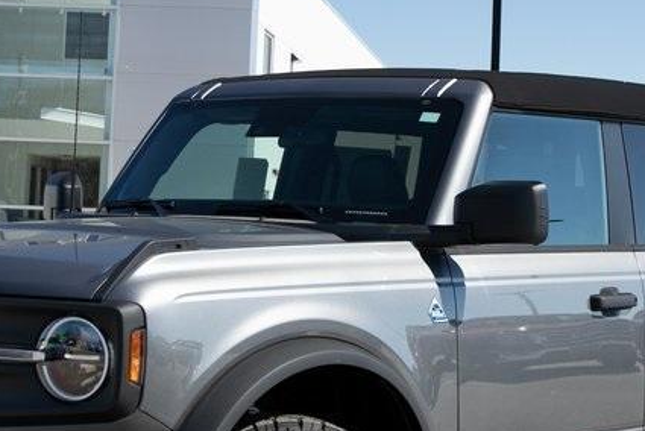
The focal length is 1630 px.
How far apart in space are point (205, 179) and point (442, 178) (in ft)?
3.17

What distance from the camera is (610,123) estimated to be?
6.09m

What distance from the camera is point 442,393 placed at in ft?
16.4

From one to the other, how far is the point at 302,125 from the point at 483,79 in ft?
2.13

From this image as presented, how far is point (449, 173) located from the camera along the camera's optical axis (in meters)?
5.36

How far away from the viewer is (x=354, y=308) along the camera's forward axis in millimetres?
4777

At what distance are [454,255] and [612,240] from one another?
958 mm

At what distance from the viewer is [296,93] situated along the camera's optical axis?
591cm

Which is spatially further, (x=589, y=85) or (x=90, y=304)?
(x=589, y=85)

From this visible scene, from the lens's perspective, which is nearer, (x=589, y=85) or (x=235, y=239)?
(x=235, y=239)

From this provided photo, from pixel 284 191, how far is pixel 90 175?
26.0 meters

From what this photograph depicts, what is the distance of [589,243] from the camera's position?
5.84 m

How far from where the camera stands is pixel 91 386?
4.16 metres

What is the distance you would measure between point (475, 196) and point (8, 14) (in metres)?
27.2

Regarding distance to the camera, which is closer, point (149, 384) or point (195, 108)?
point (149, 384)

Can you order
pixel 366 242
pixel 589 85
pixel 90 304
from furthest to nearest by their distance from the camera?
pixel 589 85 > pixel 366 242 > pixel 90 304

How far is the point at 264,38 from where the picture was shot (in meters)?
32.9

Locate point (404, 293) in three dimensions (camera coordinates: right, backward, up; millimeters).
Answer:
(247, -4961, -237)

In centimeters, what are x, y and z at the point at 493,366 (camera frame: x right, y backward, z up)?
(54, -520, -48)

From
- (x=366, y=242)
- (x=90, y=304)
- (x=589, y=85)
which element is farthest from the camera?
(x=589, y=85)

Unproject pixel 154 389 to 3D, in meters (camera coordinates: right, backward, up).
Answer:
(-0.44, -4.20, -0.45)

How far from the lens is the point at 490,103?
5.56 m

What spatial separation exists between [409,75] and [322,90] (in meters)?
0.32
